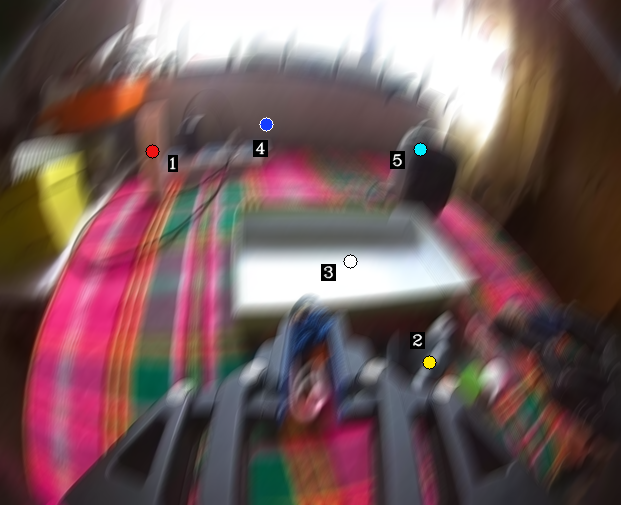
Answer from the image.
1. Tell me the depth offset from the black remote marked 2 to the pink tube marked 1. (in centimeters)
10.2
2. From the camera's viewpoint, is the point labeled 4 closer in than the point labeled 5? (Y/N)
N.
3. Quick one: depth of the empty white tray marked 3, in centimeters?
26.5
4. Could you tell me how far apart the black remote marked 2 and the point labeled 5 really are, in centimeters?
29.3
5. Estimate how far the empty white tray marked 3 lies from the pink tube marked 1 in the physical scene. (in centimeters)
31.6
